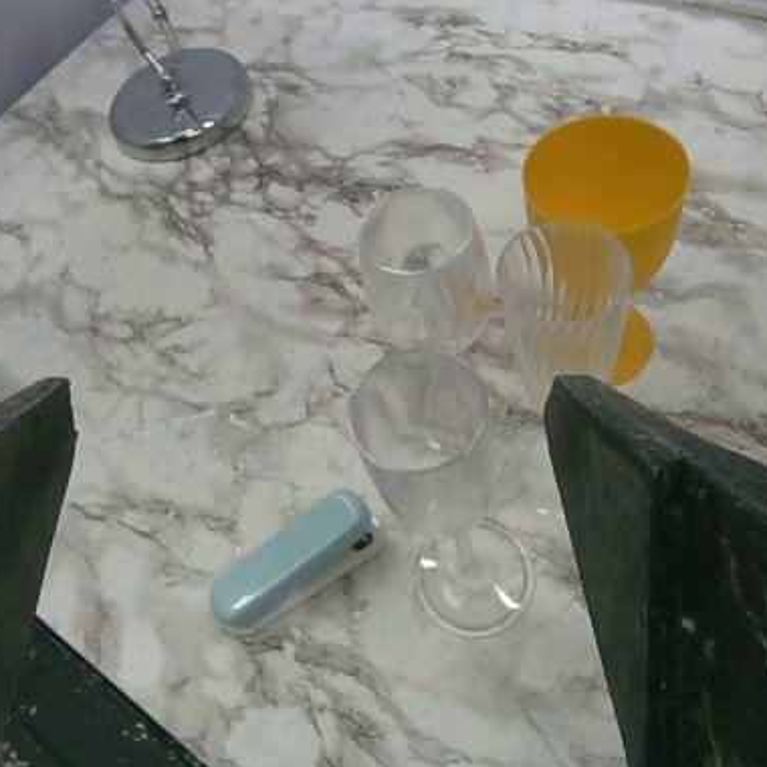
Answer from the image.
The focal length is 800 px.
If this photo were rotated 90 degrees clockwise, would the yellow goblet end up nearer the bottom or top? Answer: bottom
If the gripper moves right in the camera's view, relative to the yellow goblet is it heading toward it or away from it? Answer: toward it
